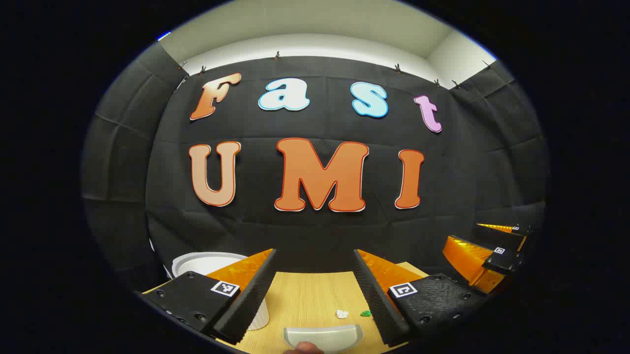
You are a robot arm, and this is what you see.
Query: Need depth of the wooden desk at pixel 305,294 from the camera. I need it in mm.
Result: 354 mm from the camera.
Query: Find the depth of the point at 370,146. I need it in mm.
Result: Roughly 487 mm from the viewpoint.
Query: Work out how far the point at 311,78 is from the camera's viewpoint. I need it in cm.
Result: Approximately 48.7 cm.
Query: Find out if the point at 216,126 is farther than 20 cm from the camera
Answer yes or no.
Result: yes
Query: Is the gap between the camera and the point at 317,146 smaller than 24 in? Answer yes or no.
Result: yes
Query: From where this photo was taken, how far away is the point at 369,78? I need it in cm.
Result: The camera is 50.2 cm from the point at 369,78.
